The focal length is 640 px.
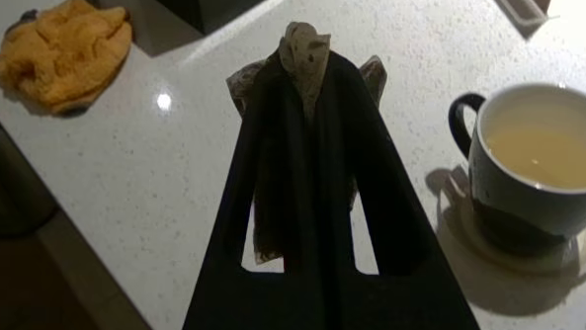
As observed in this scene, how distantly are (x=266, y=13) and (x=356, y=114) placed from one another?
550 mm

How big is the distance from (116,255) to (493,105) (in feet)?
0.951

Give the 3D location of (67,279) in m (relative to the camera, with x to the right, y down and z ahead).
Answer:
(-0.489, 0.246, 1.373)

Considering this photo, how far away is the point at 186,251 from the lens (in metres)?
0.474

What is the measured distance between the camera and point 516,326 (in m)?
0.428

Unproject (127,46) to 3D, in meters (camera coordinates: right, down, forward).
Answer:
(-0.163, -0.115, 0.606)

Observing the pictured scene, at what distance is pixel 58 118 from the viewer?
55.9cm

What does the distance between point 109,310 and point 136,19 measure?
844 millimetres

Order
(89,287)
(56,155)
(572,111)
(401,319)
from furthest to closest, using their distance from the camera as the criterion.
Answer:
(89,287)
(56,155)
(572,111)
(401,319)

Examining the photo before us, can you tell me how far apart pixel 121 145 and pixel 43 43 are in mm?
134

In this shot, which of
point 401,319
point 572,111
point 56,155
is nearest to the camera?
point 401,319

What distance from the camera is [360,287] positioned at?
0.082 meters

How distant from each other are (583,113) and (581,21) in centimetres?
22.6

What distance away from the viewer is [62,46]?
1.892ft

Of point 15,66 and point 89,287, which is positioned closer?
point 15,66

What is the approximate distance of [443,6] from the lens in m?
0.633

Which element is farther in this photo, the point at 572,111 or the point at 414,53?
the point at 414,53

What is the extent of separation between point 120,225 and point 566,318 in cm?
31.9

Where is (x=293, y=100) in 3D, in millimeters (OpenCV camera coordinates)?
(0, -12, 113)

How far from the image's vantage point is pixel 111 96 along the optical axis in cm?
57.4

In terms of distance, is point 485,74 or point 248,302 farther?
point 485,74

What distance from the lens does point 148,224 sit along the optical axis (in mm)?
487

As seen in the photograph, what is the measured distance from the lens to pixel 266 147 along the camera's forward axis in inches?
4.55
